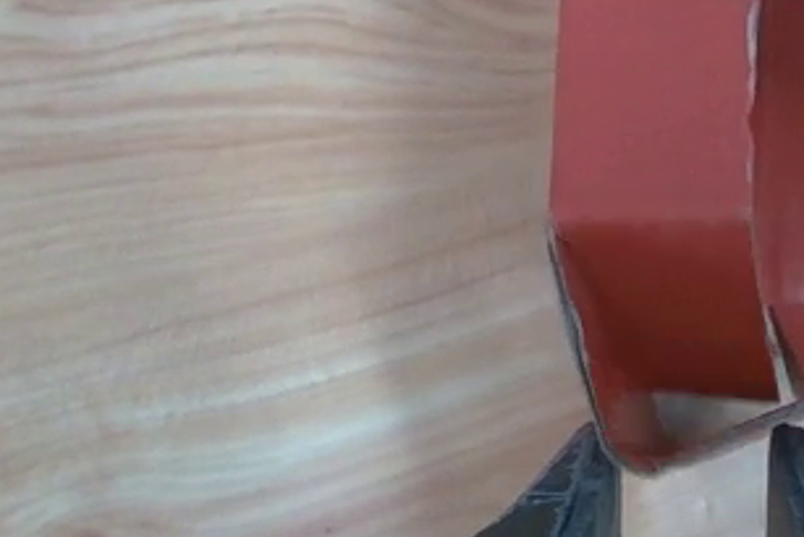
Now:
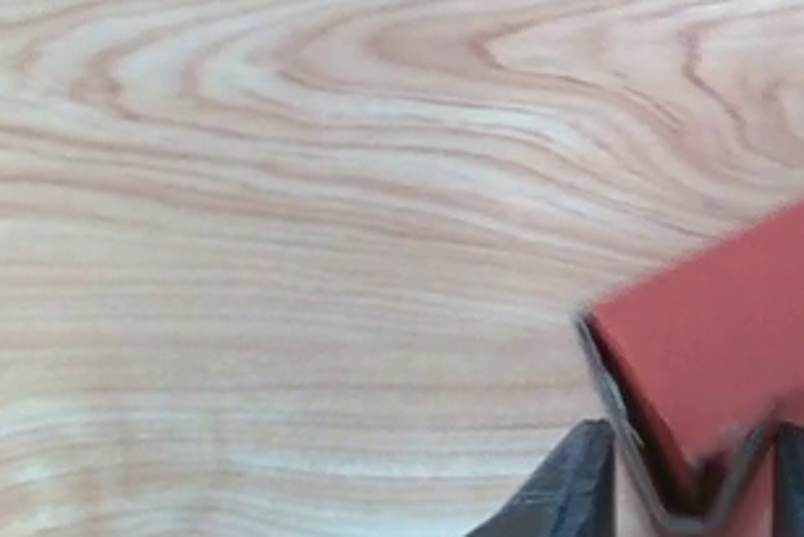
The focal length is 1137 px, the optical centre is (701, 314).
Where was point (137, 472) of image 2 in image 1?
[13, 464]
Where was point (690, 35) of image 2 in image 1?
out of view
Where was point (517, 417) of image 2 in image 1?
[399, 296]
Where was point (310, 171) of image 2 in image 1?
[90, 104]
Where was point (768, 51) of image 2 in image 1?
out of view
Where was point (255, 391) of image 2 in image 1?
[112, 346]
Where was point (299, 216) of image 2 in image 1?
[96, 154]
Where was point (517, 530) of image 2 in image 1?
on the gripper
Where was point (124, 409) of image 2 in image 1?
out of view
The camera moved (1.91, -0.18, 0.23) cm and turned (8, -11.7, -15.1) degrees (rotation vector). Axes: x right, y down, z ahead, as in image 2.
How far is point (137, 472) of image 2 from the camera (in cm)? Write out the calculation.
In image 1: (13, 464)
Lens distortion: too large to triangulate
Depth by eye ≈ 19.4 cm
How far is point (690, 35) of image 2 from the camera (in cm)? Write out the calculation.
In image 1: out of view, so can't triangulate
Depth by eye ≈ 22.1 cm
